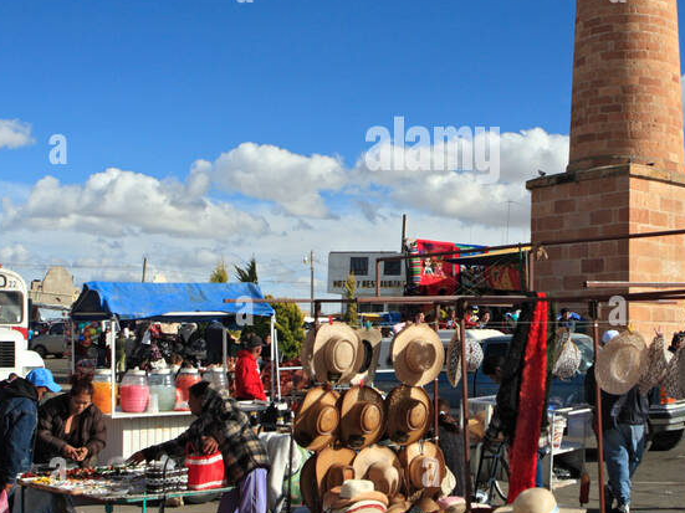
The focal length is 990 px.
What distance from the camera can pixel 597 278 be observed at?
15027 millimetres

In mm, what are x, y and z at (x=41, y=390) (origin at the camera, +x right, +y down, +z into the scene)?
(-4111, 1833, 14253)

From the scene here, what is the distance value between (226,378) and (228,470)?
13.2 meters

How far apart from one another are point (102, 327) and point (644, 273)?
21.9m

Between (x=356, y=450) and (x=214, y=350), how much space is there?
21.4 meters

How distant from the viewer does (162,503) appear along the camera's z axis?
27.1 ft

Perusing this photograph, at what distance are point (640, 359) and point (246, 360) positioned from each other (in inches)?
467

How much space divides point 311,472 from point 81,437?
274 centimetres

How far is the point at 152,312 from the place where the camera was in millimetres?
24067

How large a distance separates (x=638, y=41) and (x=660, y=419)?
583cm

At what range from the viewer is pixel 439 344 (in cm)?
778

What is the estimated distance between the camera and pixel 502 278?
17.6 m

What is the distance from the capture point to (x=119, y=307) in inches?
936

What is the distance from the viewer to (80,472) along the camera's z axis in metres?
8.82

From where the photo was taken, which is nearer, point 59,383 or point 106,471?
point 106,471

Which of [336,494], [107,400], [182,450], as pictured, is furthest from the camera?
[107,400]

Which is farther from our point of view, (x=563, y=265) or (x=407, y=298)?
(x=563, y=265)

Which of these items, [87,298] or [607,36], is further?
[87,298]

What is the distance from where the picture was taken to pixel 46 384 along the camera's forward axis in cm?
1591

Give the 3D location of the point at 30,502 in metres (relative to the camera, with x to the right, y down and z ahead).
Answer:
(-2.58, 2.04, 8.69)

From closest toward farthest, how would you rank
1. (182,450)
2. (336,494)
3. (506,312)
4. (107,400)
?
(336,494), (182,450), (107,400), (506,312)

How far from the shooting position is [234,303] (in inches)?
916

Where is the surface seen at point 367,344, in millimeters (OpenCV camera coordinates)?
(217, 724, 8271)
